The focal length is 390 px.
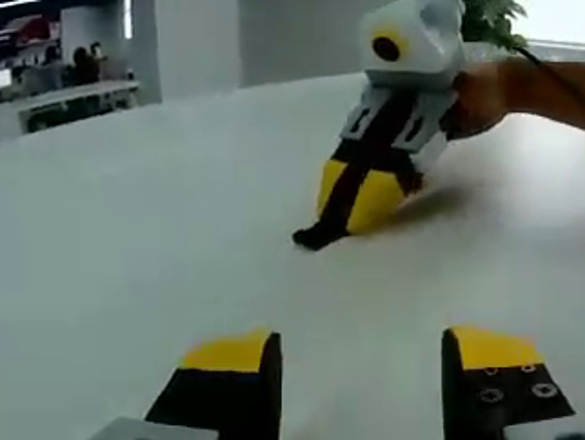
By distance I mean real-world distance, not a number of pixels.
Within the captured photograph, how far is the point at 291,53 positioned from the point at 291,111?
283.2 centimetres

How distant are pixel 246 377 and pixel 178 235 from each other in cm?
21.3

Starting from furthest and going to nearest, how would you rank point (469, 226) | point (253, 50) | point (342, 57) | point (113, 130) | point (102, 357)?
point (253, 50), point (342, 57), point (113, 130), point (469, 226), point (102, 357)

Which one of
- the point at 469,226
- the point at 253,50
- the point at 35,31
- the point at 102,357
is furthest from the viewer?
the point at 35,31

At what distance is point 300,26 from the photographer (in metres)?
3.02

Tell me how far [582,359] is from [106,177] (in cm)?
47.7

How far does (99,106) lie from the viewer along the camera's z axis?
3490 millimetres

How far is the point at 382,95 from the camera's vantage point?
306mm

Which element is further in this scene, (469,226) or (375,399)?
(469,226)

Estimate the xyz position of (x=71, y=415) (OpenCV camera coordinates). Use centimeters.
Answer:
(-10.1, 9.1, 13.6)

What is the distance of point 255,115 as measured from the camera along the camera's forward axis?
708 mm

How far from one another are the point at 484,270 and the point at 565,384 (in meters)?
0.10

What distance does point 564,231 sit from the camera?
0.23 metres

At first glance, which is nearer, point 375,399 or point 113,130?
point 375,399

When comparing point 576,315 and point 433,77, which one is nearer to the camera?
point 576,315

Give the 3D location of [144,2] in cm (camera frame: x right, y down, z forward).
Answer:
(-114.5, -150.7, 234.8)

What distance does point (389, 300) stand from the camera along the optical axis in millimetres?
200

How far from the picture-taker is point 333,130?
0.55m

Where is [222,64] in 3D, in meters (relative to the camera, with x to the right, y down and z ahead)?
(-0.552, -1.138, 2.703)

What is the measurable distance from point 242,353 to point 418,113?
235 mm

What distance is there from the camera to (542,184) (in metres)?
0.31

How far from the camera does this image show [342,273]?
9.01 inches

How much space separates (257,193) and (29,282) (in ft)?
0.70
